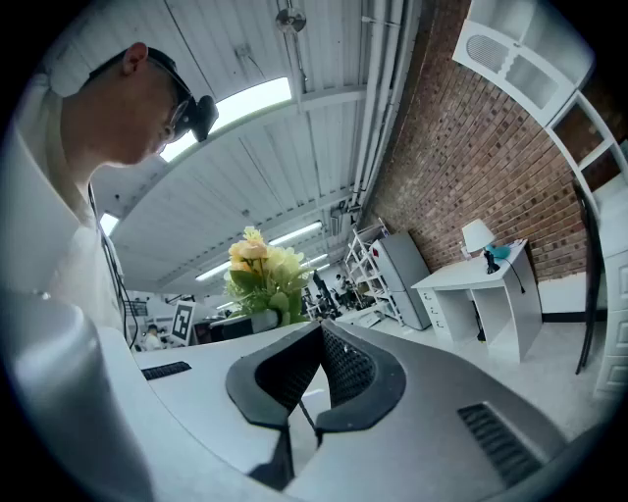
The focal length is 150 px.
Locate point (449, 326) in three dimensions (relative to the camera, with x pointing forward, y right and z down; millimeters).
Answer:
(1175, 1372, 807)

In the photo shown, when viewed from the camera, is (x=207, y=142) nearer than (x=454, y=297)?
Yes

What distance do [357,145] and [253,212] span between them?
209.6 cm

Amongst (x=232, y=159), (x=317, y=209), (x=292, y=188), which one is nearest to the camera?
(x=232, y=159)

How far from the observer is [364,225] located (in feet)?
12.81

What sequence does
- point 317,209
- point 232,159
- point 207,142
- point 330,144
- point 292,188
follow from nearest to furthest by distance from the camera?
point 207,142, point 232,159, point 330,144, point 292,188, point 317,209

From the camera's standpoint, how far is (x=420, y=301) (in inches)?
71.37

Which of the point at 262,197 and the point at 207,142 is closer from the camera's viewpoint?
the point at 207,142

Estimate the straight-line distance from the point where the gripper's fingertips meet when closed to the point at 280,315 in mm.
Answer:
95

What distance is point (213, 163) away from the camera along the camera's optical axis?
1.38 metres

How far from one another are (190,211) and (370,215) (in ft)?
11.29

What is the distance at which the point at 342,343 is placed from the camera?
7.8cm

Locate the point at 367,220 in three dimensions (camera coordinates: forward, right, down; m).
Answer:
(3.565, 1.165, -0.753)

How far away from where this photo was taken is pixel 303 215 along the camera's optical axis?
2.91m

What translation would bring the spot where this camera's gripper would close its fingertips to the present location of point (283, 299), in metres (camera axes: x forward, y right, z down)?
(0.083, -0.043, 0.013)

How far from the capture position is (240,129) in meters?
1.04

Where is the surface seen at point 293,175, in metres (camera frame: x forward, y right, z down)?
(2.137, -0.416, -1.170)

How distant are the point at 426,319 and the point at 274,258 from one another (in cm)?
239.0

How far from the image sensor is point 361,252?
312.3 cm

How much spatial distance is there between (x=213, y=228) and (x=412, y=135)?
332.2 centimetres

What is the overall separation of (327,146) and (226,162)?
1.37 meters

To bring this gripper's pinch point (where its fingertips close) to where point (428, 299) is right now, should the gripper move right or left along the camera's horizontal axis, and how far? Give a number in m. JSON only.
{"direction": "right", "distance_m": 1.218}

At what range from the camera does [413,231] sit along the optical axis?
81.40 inches

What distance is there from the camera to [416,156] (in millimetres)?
1369

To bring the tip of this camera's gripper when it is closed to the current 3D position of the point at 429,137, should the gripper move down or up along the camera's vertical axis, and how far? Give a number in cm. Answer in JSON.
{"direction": "up", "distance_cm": 119.0}

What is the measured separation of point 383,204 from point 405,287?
1.55 metres

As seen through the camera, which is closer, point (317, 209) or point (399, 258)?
point (399, 258)
